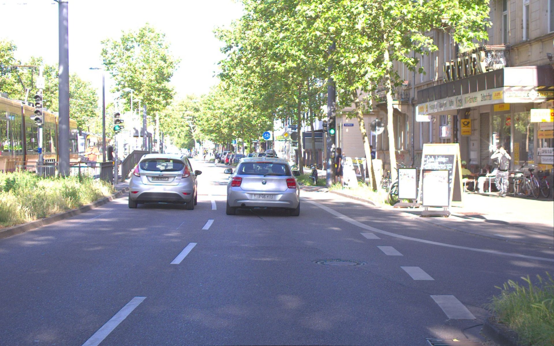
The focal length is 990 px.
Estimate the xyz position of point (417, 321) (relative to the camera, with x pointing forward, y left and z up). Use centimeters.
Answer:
(922, -133, -141)

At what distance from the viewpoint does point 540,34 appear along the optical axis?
34656 millimetres

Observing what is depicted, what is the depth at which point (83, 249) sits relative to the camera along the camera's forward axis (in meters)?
15.1

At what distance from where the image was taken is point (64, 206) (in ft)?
70.0

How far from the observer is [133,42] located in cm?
7181

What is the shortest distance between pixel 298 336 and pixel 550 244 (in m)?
10.5

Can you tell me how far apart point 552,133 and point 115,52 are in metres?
44.3

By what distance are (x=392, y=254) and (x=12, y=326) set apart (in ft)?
26.5

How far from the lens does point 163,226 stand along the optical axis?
2010 cm

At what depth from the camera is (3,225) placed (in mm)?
16470

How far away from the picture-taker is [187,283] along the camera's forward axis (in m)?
11.6

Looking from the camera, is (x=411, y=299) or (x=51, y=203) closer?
(x=411, y=299)

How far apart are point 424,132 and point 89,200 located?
30943mm

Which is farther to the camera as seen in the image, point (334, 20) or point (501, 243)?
point (334, 20)

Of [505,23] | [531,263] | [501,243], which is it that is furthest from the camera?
[505,23]

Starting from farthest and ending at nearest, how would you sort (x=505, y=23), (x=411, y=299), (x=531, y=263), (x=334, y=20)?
(x=505, y=23) > (x=334, y=20) > (x=531, y=263) > (x=411, y=299)

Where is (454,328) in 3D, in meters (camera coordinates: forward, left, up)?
(8.83, -1.60, -1.41)

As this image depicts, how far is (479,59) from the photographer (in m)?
36.6

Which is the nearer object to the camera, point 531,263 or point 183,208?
point 531,263

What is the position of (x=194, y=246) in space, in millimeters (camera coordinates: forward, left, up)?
(16129, 1316, -1240)

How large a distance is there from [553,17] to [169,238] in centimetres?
2093

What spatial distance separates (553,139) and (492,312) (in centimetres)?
2610

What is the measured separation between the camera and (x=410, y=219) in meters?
24.4
